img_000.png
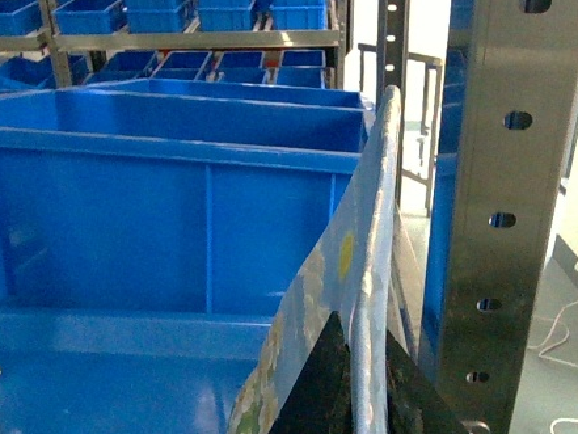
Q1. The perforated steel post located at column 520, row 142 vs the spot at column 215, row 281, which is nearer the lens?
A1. The perforated steel post located at column 520, row 142

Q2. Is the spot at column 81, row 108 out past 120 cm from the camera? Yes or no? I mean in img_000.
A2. No

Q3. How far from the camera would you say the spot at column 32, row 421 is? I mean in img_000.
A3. 36.8 cm

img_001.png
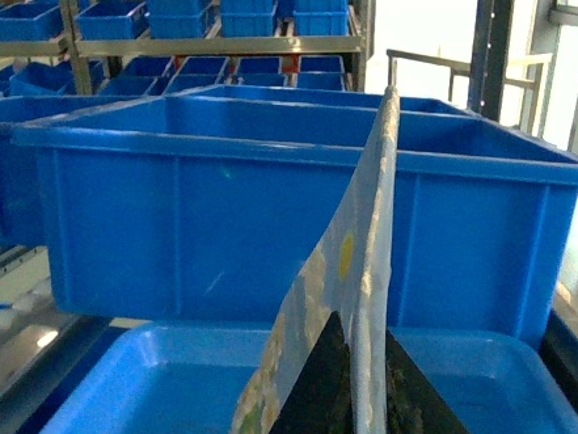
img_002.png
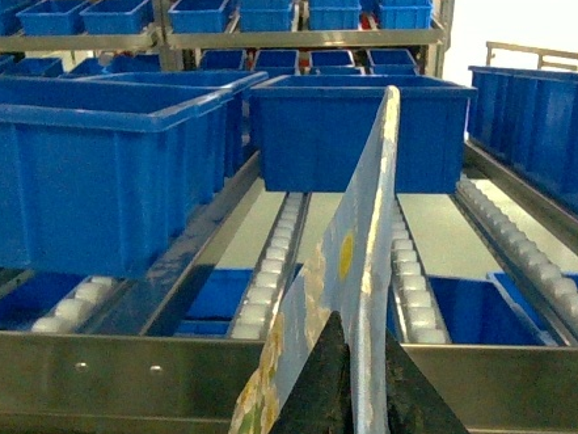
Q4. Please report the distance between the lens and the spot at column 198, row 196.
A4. 69.7 cm

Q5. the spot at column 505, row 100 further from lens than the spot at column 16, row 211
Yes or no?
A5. Yes

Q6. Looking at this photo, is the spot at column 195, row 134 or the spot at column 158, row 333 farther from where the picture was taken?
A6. The spot at column 195, row 134

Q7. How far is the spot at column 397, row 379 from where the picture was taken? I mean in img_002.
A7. 7.6 cm

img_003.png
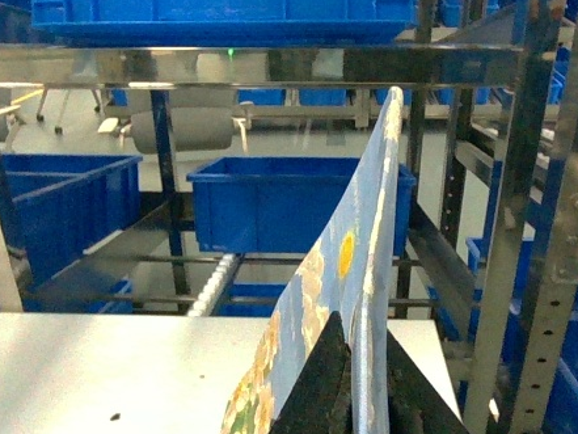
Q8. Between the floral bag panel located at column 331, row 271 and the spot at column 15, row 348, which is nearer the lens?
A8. The floral bag panel located at column 331, row 271

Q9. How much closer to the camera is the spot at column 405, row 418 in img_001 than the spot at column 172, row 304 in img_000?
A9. 39.2 cm

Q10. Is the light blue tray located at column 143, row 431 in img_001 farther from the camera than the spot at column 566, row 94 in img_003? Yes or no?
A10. No

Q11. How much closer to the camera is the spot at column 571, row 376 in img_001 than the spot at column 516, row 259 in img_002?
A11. 23.6 cm

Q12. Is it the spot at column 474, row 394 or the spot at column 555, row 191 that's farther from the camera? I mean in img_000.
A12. The spot at column 474, row 394

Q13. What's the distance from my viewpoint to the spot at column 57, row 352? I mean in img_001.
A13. 46.0 cm

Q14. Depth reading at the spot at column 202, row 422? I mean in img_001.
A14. 37.1 cm

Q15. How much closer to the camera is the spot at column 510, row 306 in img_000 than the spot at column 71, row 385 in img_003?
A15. 33.2 cm

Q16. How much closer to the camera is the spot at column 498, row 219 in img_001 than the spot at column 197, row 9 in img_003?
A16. 13.5 cm

